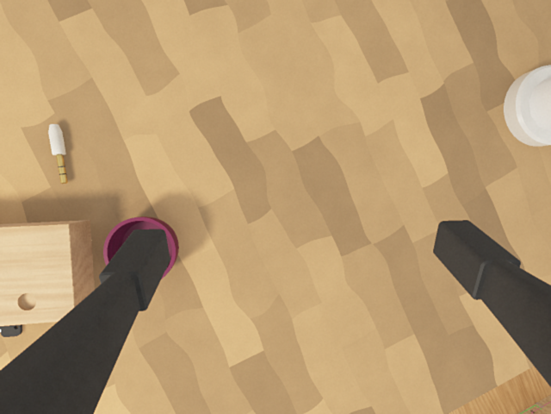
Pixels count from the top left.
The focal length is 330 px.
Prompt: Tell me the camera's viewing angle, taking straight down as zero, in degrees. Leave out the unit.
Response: 7

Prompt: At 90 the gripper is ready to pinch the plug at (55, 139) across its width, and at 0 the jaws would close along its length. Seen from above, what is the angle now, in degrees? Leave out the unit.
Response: 83

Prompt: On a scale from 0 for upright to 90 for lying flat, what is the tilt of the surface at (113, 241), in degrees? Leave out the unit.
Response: 4

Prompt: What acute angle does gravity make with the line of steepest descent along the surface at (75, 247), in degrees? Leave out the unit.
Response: 0

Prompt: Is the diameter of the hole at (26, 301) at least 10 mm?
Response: Yep

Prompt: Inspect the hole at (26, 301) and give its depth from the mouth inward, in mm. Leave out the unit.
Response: 5

